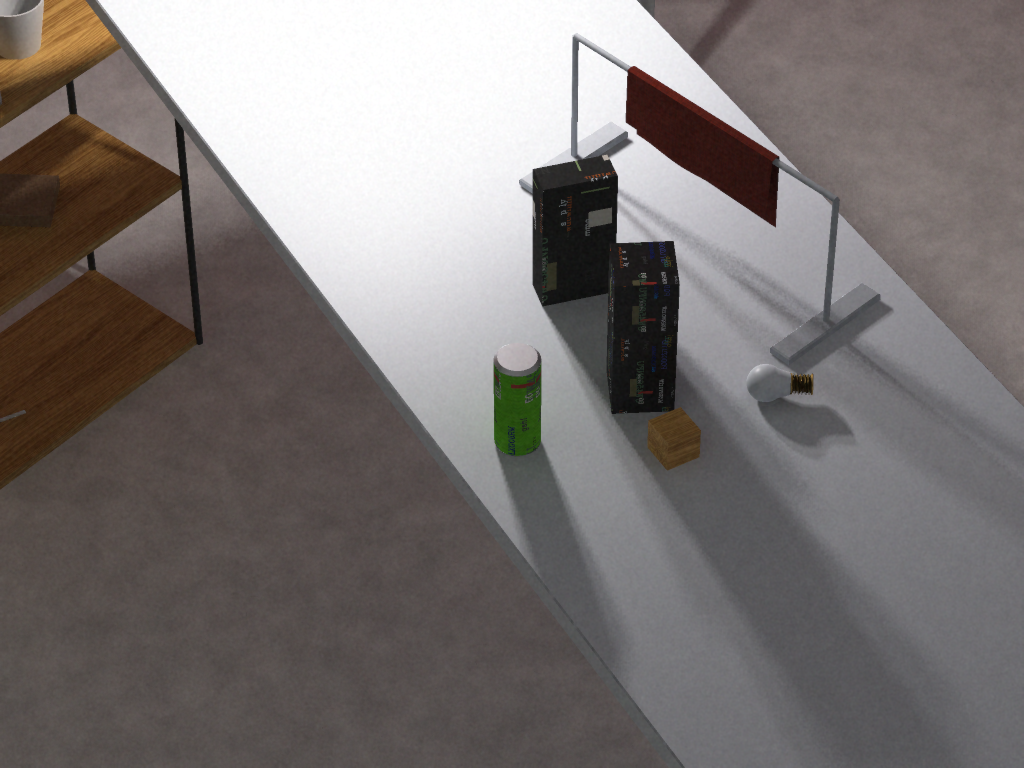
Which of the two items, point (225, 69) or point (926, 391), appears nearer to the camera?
point (926, 391)

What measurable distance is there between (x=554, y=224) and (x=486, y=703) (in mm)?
1001

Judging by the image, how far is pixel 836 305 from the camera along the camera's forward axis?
13.015 feet

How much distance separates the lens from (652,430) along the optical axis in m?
3.786

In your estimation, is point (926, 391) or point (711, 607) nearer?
point (711, 607)

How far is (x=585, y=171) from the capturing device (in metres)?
3.881

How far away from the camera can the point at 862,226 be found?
5386 mm

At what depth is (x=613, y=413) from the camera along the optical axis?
151.70 inches

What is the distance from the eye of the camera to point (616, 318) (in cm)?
375.0

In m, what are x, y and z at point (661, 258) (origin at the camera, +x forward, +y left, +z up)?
(3.749, -0.166, 0.140)

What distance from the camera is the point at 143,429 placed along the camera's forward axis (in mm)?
5061

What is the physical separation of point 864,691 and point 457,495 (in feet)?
4.873

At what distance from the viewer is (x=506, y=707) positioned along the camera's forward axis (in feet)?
15.316

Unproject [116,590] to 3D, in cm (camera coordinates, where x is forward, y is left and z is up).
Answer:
(482.7, 56.7, -29.6)

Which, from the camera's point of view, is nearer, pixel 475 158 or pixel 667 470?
pixel 667 470

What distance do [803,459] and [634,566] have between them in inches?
10.02

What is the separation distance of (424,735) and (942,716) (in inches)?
49.17
